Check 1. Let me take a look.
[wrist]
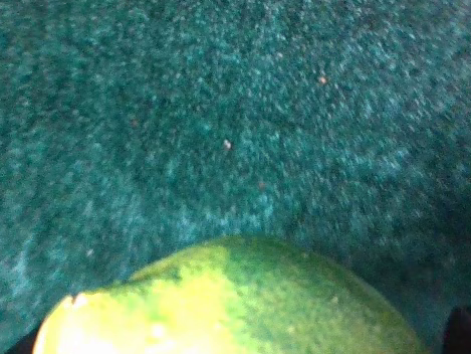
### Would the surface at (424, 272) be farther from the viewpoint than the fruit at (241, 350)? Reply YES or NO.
YES

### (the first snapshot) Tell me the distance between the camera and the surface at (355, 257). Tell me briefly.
176 millimeters from the camera.

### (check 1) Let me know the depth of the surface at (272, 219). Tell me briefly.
Estimated at 172 millimeters.

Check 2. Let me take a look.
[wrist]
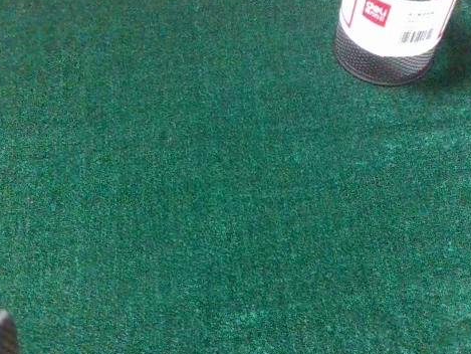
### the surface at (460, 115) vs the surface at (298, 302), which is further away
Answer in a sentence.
I'd go with the surface at (460, 115).

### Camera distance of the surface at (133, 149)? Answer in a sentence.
The camera is 444 millimeters from the surface at (133, 149).

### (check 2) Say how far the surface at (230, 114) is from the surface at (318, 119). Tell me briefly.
66 millimeters

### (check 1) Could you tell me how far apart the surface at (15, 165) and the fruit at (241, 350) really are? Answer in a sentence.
The distance is about 107 millimeters.

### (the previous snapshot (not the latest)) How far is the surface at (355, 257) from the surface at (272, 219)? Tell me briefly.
Around 27 millimeters.

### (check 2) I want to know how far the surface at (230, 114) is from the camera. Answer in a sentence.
It's roughly 464 millimeters from the lens.

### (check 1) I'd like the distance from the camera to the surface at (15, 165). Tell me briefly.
Looks like 163 millimeters.

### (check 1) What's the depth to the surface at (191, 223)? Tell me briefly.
Maybe 170 millimeters.

